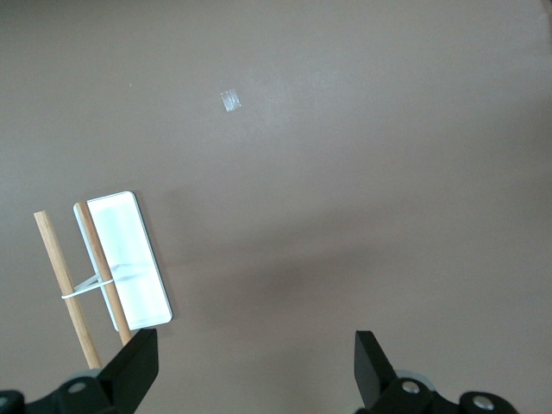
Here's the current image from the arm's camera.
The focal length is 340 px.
how far is the spot at x=433, y=125 from the spot at x=230, y=272 in real life
I need it in centimeters. Tell me briefly.
Roughly 41.6 cm.

how far is the spot at x=79, y=258 from the spot at x=215, y=185 in real life
I need it in centimeters. Tell me briefly.
Roughly 27.8 cm.

how far is the spot at x=216, y=31 from the spot at x=461, y=367 in real life
I need it in centimeters. Tell me briefly.
Roughly 71.7 cm.

How far off is the spot at x=215, y=185 from whoever took this picture, in centimeters? Tell me briefly.
Maybe 56.0 cm.

what is distance of the spot at x=433, y=125 to the camera
I need it in centimeters. Tell me briefly.
Approximately 53.5 cm.

